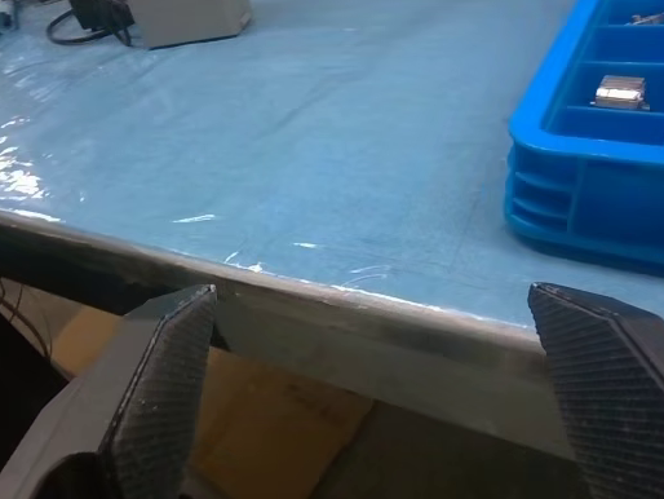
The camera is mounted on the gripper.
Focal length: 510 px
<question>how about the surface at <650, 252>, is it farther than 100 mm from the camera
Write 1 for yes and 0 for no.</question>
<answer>1</answer>
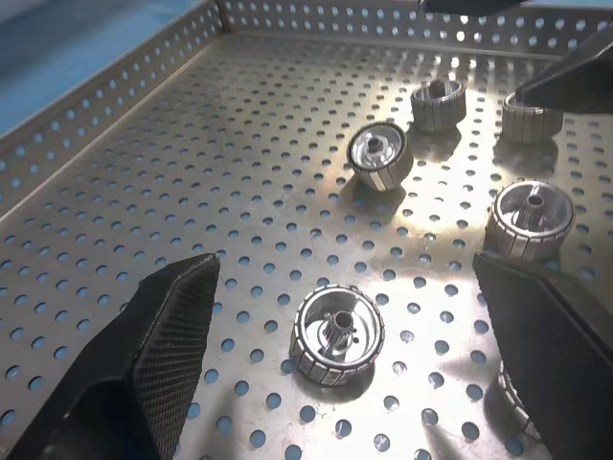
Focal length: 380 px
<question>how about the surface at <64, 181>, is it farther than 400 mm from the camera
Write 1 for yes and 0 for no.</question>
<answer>0</answer>
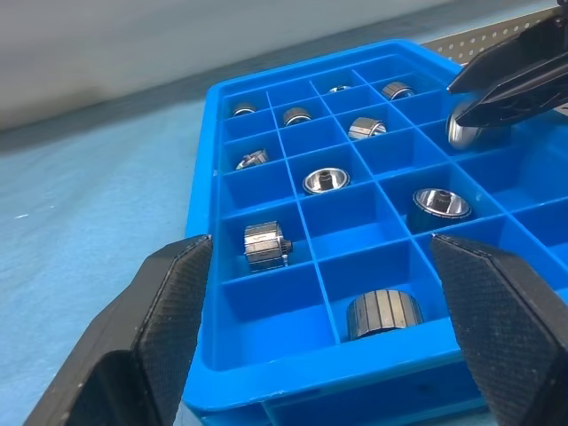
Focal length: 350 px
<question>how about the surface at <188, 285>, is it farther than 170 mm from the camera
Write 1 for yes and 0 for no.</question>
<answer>0</answer>
